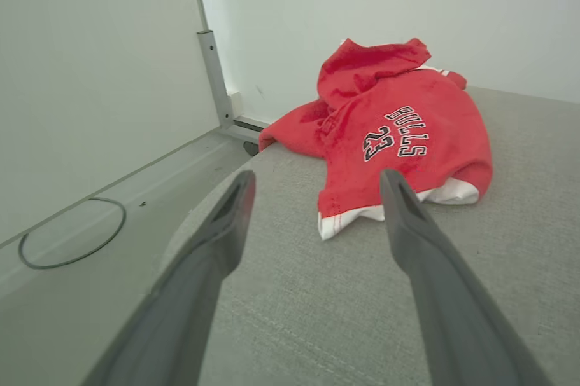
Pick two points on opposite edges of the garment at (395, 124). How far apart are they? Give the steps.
Physical size: about 20.1 cm
Edges: (291, 150), (475, 105)
Size in pixels = sqrt((475 - 291)^2 + (150 - 105)^2) = 189 px
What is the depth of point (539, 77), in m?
0.627
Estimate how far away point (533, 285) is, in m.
0.205
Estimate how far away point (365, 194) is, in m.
0.249
